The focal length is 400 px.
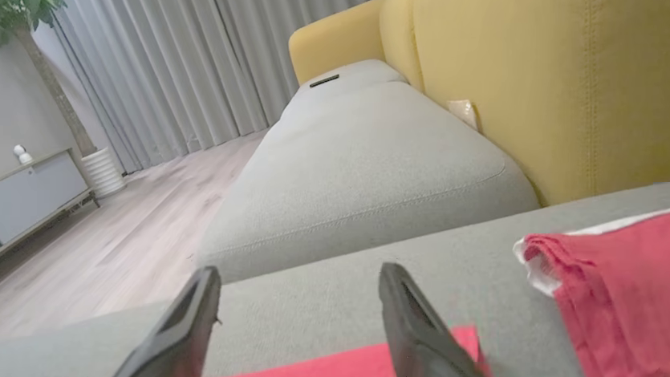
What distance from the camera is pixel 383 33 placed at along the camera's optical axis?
245.5cm

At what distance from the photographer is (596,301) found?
0.205 m

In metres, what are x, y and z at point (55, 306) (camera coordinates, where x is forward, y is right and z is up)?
(1.459, -1.142, -0.472)

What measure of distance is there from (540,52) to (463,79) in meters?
0.421

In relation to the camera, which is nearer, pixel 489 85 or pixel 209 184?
pixel 489 85

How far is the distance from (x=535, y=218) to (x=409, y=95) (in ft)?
2.886

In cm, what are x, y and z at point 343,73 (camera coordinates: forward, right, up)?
(223.3, 4.0, 60.5)

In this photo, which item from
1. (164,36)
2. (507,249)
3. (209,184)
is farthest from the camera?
(164,36)

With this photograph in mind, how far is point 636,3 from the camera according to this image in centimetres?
45.5

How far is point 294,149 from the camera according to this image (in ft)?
3.182

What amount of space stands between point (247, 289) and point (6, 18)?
3.562 metres

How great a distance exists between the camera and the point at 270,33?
143.06 inches

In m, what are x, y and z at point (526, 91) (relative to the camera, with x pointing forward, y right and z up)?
(0.621, 0.274, 0.136)

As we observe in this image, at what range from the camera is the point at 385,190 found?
63.0cm

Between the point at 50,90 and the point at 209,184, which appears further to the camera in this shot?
the point at 50,90

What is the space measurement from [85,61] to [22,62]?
65.1 cm

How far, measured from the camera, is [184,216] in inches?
80.52

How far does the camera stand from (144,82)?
12.282 feet

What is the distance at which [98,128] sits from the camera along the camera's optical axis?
12.428 ft

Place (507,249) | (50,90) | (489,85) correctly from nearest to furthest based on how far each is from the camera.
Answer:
(507,249) → (489,85) → (50,90)

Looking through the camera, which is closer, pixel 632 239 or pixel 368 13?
pixel 632 239

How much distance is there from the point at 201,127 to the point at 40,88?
137.0 cm

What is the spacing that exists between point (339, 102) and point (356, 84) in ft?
1.225
